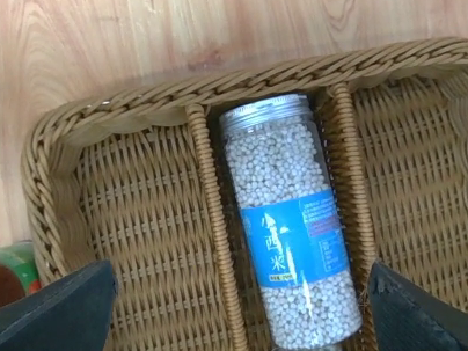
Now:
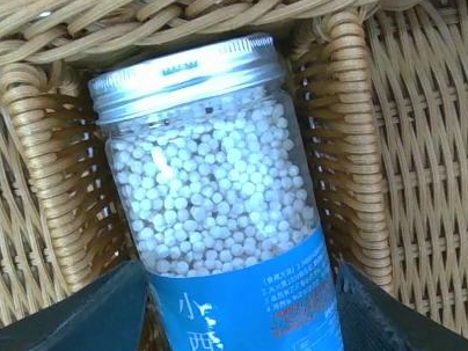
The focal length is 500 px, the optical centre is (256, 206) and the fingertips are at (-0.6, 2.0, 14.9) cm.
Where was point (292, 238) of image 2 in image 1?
[316, 192]
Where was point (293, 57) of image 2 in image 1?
[315, 109]
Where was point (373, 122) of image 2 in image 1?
[358, 143]
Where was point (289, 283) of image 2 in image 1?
[316, 209]
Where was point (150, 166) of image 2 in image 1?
[245, 158]
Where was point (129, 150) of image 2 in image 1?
[235, 150]
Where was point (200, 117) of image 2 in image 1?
[271, 132]
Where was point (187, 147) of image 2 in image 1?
[263, 150]
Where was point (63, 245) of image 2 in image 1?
[213, 204]
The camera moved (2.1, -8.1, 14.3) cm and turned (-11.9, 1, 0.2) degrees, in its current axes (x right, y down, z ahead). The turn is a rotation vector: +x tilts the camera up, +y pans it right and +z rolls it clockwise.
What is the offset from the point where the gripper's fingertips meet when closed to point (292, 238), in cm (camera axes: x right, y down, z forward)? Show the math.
In image 1: (316, 192)
Lens distortion: small
Without the rotation = (316, 192) rotated by (11.9, -1, -0.2) degrees = (308, 86)
Parallax in y = 86 − 238 = -152 px
Pixels from centre = 86 − 206 = -120 px
Depth = (focal length × move down − pixels from centre × move ahead) ÷ parallax = (500 × (-8.1) − (-120) × 14.3) ÷ (-152) = (-4050 − (-1716)) ÷ (-152) = -2334 ÷ (-152) = 15.4 cm
Right of the camera = (x − centre x) × depth ÷ focal length = (292 − 256) × 15.4 ÷ 500 = 1.1 cm
Down from the camera = (y − centre y) × depth ÷ focal length = (238 − 206) × 15.4 ÷ 500 = 1.0 cm
Offset = (right, down, depth) − fingertips = (1.1, 1.0, 15.4) − (-0.6, 2.0, 14.9) = (1.7, -1.0, 0.5) cm
If I closed now, would that point be between the fingertips? maybe
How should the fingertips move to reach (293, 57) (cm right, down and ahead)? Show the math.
In image 1: (315, 109)
Lens distortion: small
Without the rotation = (315, 109) rotated by (11.9, -1, -0.2) degrees = (309, -5)
Parallax in y = -5 − 57 = -62 px
Pixels from centre = -5 − 206 = -211 px
Depth = (focal length × move down − pixels from centre × move ahead) ÷ parallax = (500 × (-8.1) − (-211) × 14.3) ÷ (-62) = (-4050 − (-3017.3)) ÷ (-62) = -1032.7 ÷ (-62) = 16.7 cm
Right of the camera = (x − centre x) × depth ÷ focal length = (293 − 256) × 16.7 ÷ 500 = 1.2 cm
Down from the camera = (y − centre y) × depth ÷ focal length = (57 − 206) × 16.7 ÷ 500 = -5.0 cm
Offset = (right, down, depth) − fingertips = (1.2, -5.0, 16.7) − (-0.6, 2.0, 14.9) = (1.8, -7.0, 1.8) cm
If I closed now, would that point be between the fingertips? no
